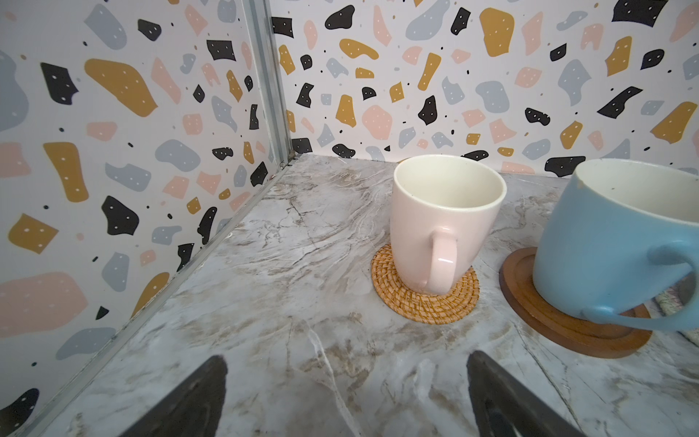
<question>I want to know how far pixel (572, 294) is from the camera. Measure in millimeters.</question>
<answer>It's about 197 millimeters away.</answer>
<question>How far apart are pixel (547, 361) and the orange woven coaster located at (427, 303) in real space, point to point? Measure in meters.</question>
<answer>Straight line: 0.097 meters.</answer>
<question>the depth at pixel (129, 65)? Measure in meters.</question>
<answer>I'd estimate 0.258 meters.</answer>
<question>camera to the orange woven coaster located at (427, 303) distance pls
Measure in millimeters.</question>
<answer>Maybe 230 millimeters.</answer>
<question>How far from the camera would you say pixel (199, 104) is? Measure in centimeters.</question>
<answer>34.2 centimeters from the camera.</answer>
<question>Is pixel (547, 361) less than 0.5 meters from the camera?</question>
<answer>Yes.</answer>
